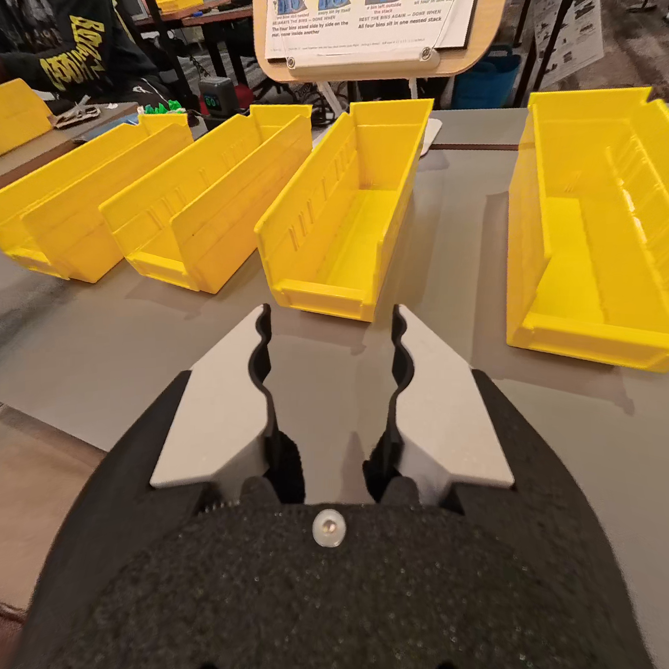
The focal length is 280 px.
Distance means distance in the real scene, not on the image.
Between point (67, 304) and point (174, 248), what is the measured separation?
0.516ft

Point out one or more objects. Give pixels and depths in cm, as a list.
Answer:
- grey mat [460, 253]: 32.4 cm

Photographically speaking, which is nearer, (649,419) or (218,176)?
(649,419)

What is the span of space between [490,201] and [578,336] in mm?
257

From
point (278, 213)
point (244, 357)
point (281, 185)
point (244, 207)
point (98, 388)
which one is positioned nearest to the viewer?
point (244, 357)

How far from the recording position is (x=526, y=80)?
1896mm

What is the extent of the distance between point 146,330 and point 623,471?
433 millimetres

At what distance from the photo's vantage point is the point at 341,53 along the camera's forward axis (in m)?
0.388

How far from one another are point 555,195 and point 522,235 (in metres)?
0.189

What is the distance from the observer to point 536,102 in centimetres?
30.9

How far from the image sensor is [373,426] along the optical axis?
0.730 feet

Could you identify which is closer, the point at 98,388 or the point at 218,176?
the point at 98,388

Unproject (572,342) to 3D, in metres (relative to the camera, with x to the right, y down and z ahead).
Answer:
(0.170, 0.006, 0.200)

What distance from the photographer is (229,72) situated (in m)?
3.034

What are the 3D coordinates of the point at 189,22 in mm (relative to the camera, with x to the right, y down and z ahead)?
(-1032, -2218, 1995)

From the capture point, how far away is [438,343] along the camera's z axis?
10.3 centimetres

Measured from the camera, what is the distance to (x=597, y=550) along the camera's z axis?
0.164 ft

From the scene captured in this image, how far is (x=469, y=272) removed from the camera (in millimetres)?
306
